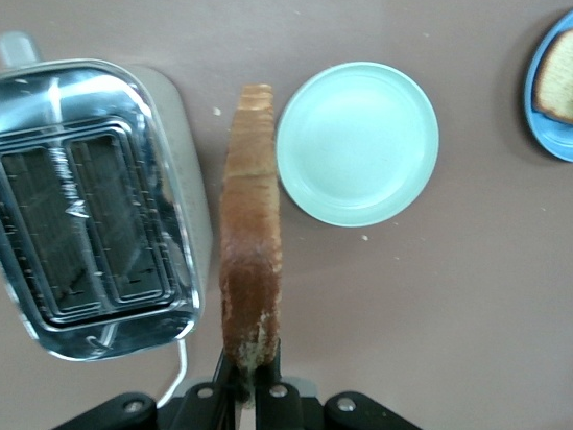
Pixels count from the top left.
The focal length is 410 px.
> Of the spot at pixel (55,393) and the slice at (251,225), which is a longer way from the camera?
the spot at pixel (55,393)
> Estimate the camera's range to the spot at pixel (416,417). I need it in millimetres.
671 millimeters
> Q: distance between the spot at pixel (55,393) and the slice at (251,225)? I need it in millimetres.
609 millimeters
